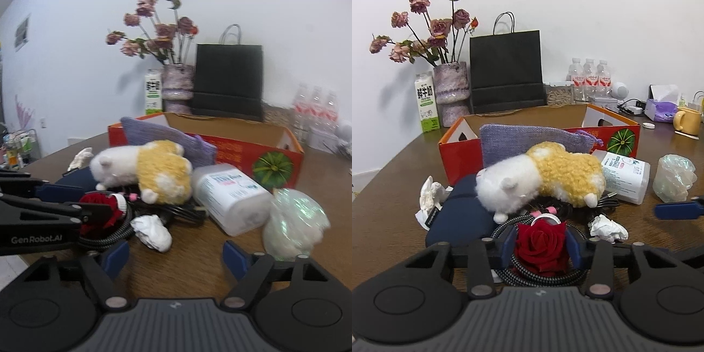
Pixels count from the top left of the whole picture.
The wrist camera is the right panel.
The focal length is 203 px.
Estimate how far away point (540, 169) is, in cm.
21.1
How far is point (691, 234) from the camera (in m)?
0.181
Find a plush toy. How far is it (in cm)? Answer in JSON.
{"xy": [540, 174], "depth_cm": 21.1}
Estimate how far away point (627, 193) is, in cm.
23.2
